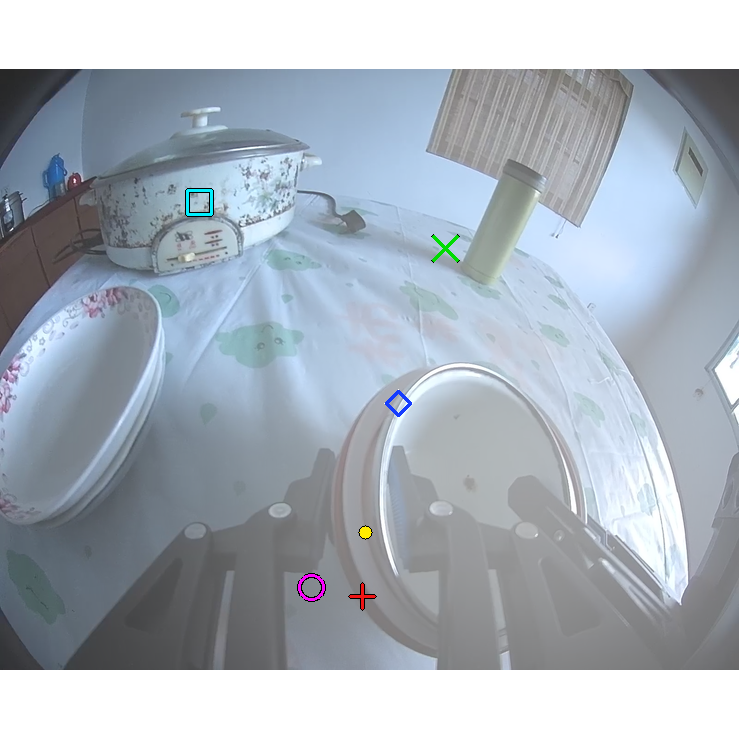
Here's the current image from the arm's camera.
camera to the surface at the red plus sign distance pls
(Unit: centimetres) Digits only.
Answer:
6.3
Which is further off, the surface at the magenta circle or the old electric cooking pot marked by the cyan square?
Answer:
old electric cooking pot marked by the cyan square
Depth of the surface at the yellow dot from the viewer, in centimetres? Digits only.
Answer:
7.6
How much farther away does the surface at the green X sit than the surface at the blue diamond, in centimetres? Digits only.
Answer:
30.2
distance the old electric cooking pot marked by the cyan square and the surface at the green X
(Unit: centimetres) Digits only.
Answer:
36.6
